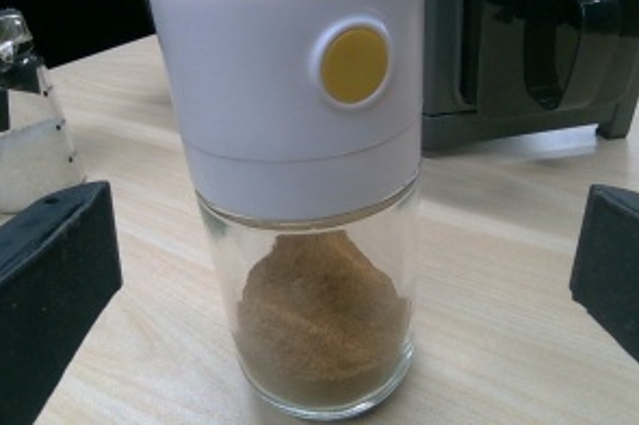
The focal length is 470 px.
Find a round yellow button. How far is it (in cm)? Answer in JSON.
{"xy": [354, 61], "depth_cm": 8.7}
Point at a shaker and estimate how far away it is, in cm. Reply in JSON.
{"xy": [291, 24], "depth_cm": 8.2}
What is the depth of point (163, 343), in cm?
18.1
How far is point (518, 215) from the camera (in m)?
0.232
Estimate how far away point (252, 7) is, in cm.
8.1
